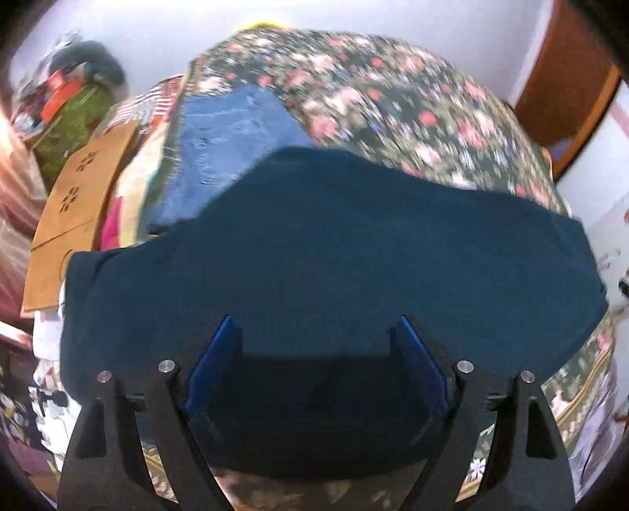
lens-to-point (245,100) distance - 0.378 m
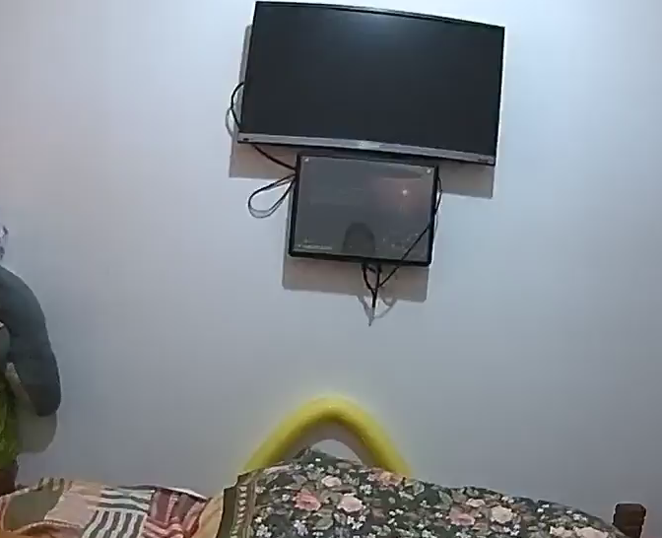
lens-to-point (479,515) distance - 0.937 m
